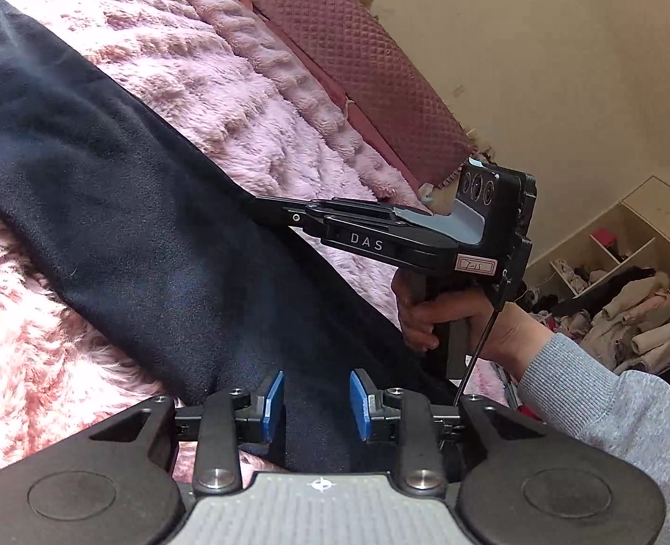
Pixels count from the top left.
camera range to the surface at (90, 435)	62 millimetres
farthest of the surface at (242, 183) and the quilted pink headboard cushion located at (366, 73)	the quilted pink headboard cushion located at (366, 73)
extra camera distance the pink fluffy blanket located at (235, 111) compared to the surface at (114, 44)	136 millimetres
